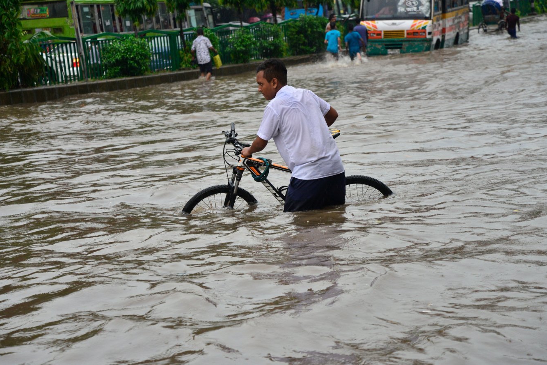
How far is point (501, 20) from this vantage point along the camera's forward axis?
40141 millimetres

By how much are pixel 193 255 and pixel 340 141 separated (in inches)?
225

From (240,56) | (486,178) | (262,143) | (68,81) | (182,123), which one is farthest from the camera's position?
(240,56)

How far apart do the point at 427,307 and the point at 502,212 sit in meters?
2.33

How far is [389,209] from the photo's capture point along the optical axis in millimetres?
6325

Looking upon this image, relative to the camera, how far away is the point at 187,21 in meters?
32.7

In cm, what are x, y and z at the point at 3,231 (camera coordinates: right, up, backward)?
(-245, -44, -653)

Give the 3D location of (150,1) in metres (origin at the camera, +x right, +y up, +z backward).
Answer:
(-3.97, 5.87, -23.28)

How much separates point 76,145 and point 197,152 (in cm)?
248

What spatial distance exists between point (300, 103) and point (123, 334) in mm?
2487

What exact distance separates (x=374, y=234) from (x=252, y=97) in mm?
12089

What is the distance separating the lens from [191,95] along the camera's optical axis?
740 inches

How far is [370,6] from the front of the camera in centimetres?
2695

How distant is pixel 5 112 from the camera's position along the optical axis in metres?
17.2

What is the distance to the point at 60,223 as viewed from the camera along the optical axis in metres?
6.67

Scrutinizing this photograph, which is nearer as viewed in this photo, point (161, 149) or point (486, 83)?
point (161, 149)

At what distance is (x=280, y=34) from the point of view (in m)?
29.1

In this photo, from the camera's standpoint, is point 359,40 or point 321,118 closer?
point 321,118

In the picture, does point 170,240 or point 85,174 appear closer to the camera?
point 170,240

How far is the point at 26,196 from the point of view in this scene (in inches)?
317

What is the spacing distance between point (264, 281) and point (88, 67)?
62.3 feet

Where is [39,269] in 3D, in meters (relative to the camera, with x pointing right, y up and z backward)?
(-1.71, -0.63, -5.23)

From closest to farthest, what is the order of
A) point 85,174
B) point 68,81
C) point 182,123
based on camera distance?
point 85,174 → point 182,123 → point 68,81
